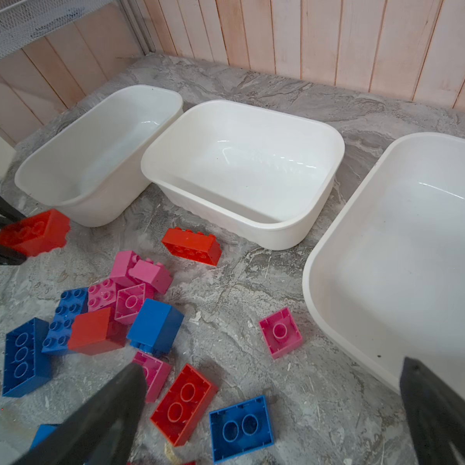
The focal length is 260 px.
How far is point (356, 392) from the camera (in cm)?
22.5
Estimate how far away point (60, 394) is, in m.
0.263
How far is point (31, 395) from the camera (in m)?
0.266
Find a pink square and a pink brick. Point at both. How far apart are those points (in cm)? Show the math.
Pink square: at (283, 336), depth ≈ 24.3 cm
Pink brick: at (130, 297), depth ≈ 28.4 cm
Offset across the image ≈ 16.6 cm
Depth offset = 28.4 - 24.3 = 4.1 cm
Straight-line distance = √(offset across the image² + depth offset²) = √(16.6² + 4.1²) = 17.1 cm
